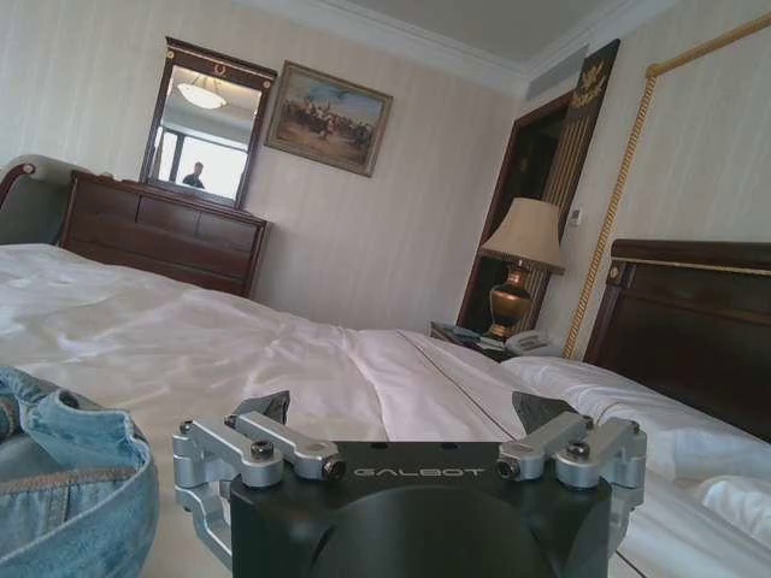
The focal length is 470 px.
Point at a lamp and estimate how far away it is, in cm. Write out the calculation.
Location: (525, 240)
Opposite edges: (517, 198), (526, 310)
Apparent size = √((526 - 517)² + (310 - 198)²) = 112 px
Actual size ≈ 56.3 cm
Depth = focal length × actual size / apparent size = 470 × 56.3 / 112 = 236.3 cm
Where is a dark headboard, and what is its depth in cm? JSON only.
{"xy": [683, 318], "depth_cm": 153.6}
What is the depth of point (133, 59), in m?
3.133
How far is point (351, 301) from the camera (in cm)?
356.4
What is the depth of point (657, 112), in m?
1.992
